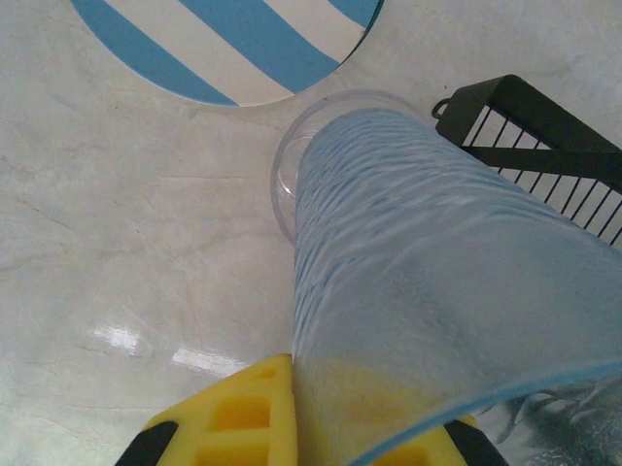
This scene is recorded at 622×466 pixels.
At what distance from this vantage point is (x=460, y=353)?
0.06m

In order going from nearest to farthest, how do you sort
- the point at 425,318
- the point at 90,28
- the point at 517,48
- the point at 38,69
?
the point at 425,318 → the point at 90,28 → the point at 38,69 → the point at 517,48

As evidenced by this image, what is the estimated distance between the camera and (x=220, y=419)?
0.219 ft

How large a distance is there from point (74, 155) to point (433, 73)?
0.28 m

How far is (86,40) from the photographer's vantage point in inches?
10.17

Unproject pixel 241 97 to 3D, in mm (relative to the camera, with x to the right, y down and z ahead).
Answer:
(-41, -89, 247)

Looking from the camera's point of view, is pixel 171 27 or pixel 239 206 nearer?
pixel 171 27

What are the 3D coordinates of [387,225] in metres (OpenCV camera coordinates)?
(0.019, -0.002, 0.088)

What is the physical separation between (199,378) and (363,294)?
11.64 inches

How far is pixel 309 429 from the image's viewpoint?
65mm

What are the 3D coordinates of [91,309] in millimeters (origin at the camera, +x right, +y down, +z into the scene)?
(-169, 59, 300)

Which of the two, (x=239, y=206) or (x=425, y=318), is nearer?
(x=425, y=318)

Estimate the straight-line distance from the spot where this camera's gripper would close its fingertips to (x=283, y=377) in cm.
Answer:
1.6

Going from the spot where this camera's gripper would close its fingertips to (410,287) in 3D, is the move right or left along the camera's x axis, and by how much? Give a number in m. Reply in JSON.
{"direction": "right", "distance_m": 0.019}

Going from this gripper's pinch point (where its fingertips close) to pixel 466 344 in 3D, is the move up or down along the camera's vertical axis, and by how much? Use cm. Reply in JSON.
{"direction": "up", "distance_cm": 1.9}

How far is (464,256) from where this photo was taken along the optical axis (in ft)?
0.23

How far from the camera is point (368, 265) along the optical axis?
0.265 ft

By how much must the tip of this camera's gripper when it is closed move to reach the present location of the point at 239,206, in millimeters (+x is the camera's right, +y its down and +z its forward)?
(-53, -57, 209)

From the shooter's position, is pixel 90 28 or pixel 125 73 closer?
pixel 90 28

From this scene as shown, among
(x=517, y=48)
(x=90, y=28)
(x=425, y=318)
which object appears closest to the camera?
(x=425, y=318)

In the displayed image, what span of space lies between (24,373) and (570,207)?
49.5 cm

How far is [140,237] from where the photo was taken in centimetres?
29.4

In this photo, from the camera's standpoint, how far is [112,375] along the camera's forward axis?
1.032 ft

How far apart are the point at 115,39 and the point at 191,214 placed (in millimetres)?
126

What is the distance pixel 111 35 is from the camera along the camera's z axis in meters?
0.22

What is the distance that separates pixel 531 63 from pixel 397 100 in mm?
121

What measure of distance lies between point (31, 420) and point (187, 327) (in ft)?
0.49
